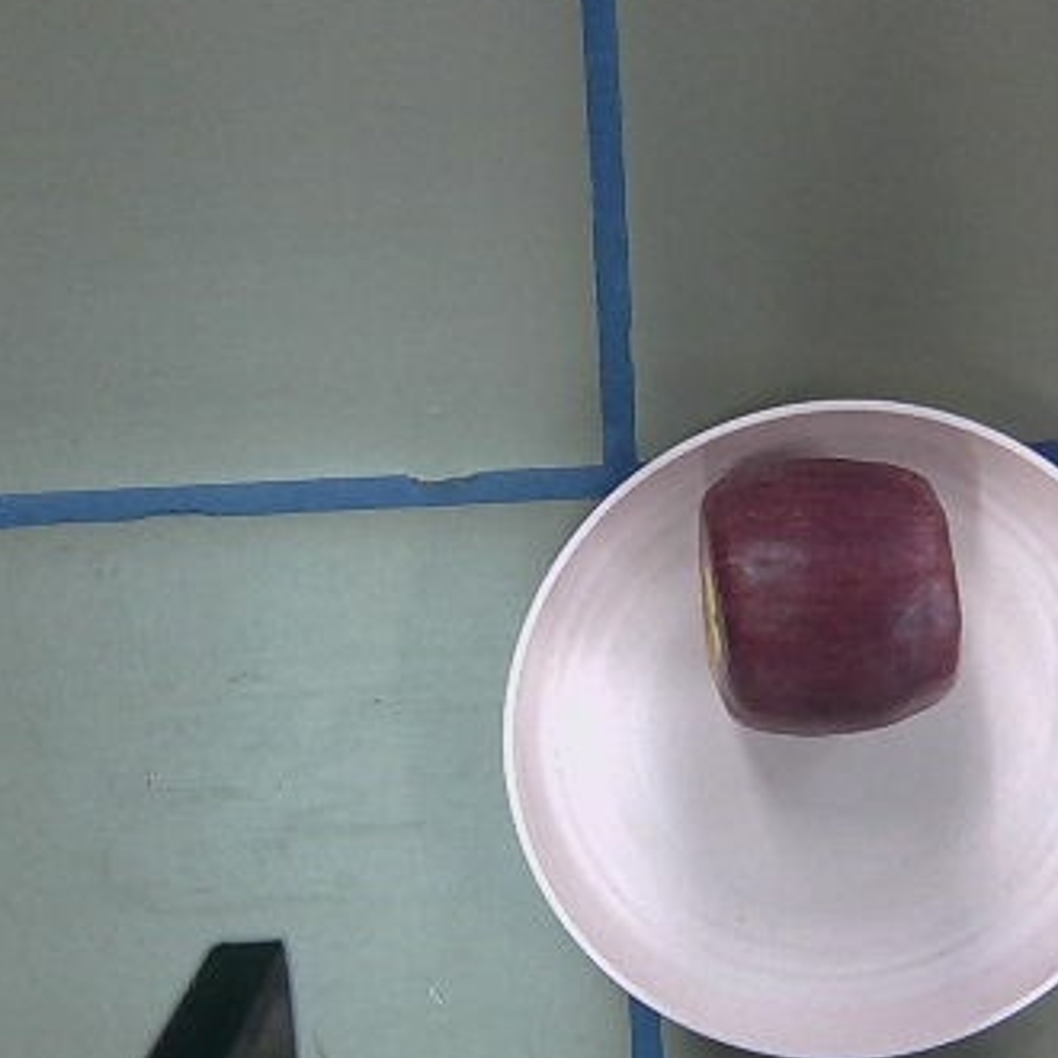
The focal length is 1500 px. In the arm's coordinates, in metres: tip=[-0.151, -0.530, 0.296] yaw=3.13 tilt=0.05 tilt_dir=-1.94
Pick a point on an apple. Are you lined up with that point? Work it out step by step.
Apple: pixel (822, 553)
Spot straight below the gripper: (677, 584)
Offset right in the image ≈ 0.036 m
Offset up in the image ≈ 0.016 m
Image right, in the arm's axes = (cos(yaw), sin(yaw)) = (cos(3.13), sin(3.13)) = (-1.000, 0.012)
Image up, in the arm's axes = (-sin(yaw), cos(yaw)) = (-0.012, -1.000)
Move = offset right · image right + offset up · image up = 0.036 · (-1.000, 0.012) + 0.016 · (-0.012, -1.000) = (-0.036, -0.016) m
Target = tip + move = (-0.151, -0.530) + (-0.036, -0.016) = (-0.187, -0.546) m
Distance to move = √((-0.036)² + (-0.016)²) = 0.039 m
Lined up (within 0.02 m)? 0.039 ≥ 0.02, so no
